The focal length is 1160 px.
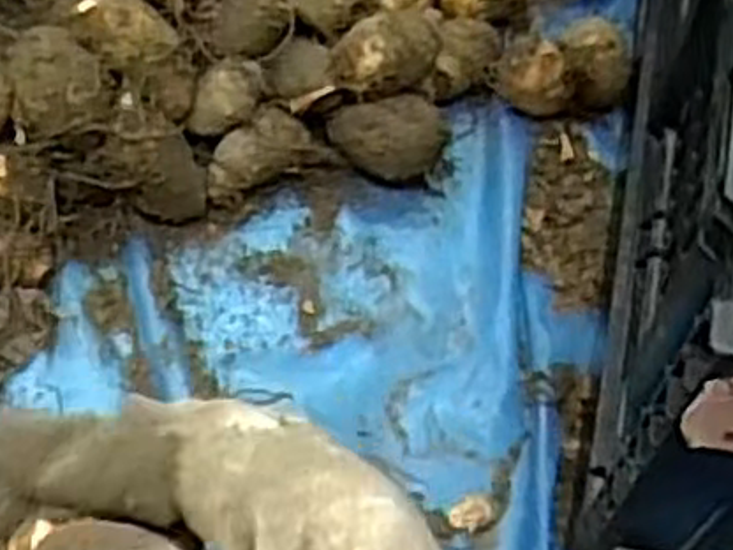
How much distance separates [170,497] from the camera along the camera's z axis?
0.276 m

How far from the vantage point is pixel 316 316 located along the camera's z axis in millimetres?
513

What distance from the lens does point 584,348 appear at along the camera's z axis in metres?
0.516

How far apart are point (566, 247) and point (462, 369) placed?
0.080 m

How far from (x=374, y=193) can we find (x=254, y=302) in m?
0.079

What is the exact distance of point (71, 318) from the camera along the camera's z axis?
490 millimetres

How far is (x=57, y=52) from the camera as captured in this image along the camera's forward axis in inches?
18.27

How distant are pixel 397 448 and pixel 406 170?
0.125 m

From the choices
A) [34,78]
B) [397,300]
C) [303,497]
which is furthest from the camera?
[397,300]

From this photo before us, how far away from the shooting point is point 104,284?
19.82 inches

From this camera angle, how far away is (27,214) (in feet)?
1.566

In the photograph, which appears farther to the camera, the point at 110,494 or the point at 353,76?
the point at 353,76

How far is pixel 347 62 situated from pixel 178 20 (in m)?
0.075

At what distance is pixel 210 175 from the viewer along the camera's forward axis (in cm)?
51.7

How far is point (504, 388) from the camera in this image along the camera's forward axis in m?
0.503

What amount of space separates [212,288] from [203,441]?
237mm

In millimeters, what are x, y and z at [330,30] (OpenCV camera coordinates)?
(-16, -109, 522)

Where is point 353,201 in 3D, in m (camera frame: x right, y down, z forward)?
(-0.006, -0.034, 0.540)

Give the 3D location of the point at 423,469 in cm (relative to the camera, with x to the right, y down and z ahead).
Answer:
(2.4, 8.1, 48.9)

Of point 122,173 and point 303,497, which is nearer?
point 303,497

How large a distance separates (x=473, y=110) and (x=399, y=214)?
0.068 metres

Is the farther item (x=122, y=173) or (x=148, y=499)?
(x=122, y=173)

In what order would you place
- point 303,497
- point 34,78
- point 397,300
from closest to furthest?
1. point 303,497
2. point 34,78
3. point 397,300
